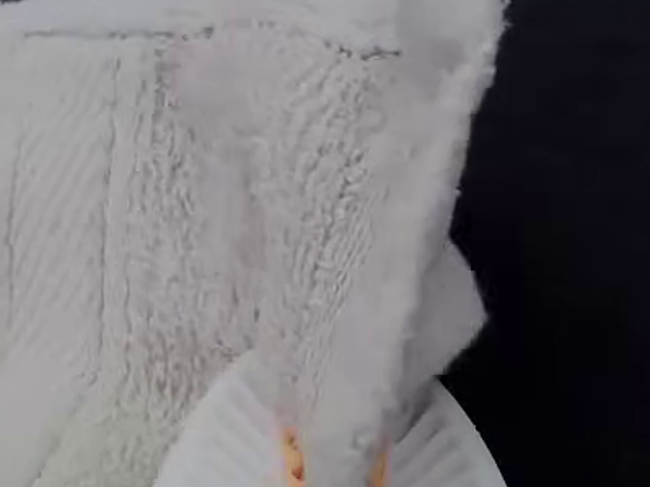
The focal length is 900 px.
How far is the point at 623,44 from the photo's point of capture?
5.76 inches

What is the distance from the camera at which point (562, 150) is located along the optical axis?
147 millimetres

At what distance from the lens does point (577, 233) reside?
0.143 metres

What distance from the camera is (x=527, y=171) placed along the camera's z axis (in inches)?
5.82

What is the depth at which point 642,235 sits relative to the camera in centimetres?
14.0

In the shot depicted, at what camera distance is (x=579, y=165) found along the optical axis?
0.145 metres

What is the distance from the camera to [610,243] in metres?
0.141

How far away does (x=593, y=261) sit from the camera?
14.1 centimetres

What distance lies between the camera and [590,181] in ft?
0.473
